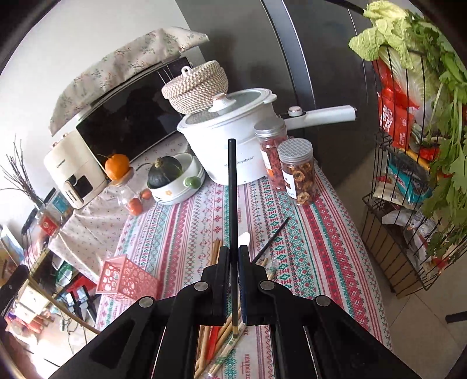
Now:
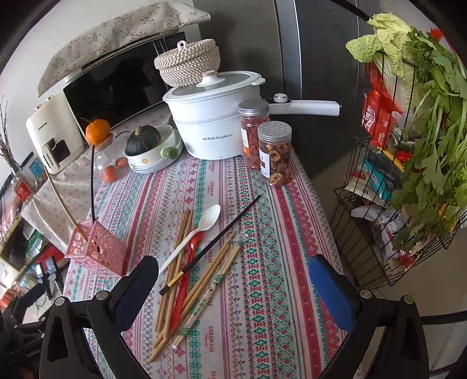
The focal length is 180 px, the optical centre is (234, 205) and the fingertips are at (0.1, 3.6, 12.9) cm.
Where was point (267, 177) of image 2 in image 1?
[294, 198]
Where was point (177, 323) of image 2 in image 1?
[213, 353]
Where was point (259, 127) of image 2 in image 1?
[279, 148]
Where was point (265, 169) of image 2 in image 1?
[290, 190]
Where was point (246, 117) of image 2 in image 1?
[264, 138]
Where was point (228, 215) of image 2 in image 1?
[258, 242]
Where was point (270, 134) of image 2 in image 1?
[291, 154]
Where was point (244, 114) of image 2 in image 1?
[262, 136]
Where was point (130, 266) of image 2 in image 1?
[163, 298]
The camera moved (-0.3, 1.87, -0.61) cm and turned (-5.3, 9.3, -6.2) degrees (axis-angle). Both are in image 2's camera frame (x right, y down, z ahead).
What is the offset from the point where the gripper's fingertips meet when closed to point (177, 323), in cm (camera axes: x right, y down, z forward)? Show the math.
Same point in image 1: (213, 353)
Lens distortion: too large to triangulate
Estimated depth ≈ 20.7 cm
Right of the camera ≈ -8.2 cm
Down from the camera ≈ 16.9 cm
From the fingertips = (right, down, depth) - fingertips = (-8.2, 16.9, 20.7) - (0.1, 3.6, 12.9) = (-8.3, 13.3, 7.8) cm
Between the fingers? no
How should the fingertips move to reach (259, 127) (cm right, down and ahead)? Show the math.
Same point in image 1: (279, 148)
Lens distortion: small
Corrected for the turn = (279, 148) rotated by (5.3, -9.3, 6.2) degrees = (257, 135)
Parallax in y = 135 - 127 = 8 px, too small to triangulate
Estimated depth ≈ 28.4 cm
Right of the camera ≈ 4.2 cm
Down from the camera ≈ -13.2 cm
From the fingertips = (right, down, depth) - fingertips = (4.2, -13.2, 28.4) - (0.1, 3.6, 12.9) = (4.1, -16.8, 15.5) cm
Between the fingers? no
